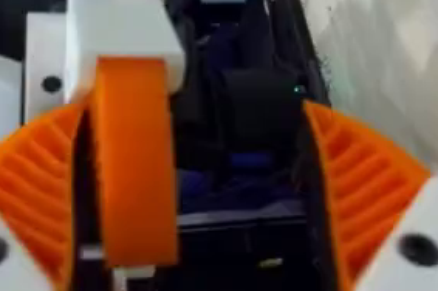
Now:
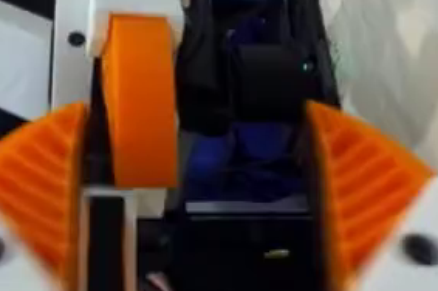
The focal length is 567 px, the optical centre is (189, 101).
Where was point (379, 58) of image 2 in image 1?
[380, 76]
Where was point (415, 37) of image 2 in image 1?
[421, 56]
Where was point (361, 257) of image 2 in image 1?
on the gripper
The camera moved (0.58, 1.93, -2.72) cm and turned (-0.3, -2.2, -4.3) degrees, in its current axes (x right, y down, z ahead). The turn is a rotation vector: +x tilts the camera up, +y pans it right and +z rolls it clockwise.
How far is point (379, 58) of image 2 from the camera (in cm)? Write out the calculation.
Same point in image 1: (380, 76)
Lens distortion: small
Without the rotation = (380, 76) rotated by (0.3, 2.2, 4.3) degrees = (406, 88)
Disparity in y = 88 - 58 = 30 px
Pixels from centre = 88 - 101 = -13 px
Depth = (focal length · move down - pixels from centre · move ahead) / disparity = (567 · 1.93 - (-13) · (-2.72)) / 30 = (1094.31 - 35.36) / 30 = 1058.95 / 30 = 35.3 cm
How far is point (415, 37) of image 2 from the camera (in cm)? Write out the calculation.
Same point in image 1: (421, 56)
Lens distortion: small
Without the rotation = (421, 56) rotated by (0.3, 2.2, 4.3) degrees = (450, 71)
Disparity in x = 450 - 415 = 35 px
Pixels from centre = 450 - 189 = 261 px
Depth = (focal length · move right - pixels from centre · move ahead) / disparity = (567 · 0.58 - 261 · (-2.72)) / 35 = (328.86 - (-709.92)) / 35 = 1038.78 / 35 = 29.7 cm
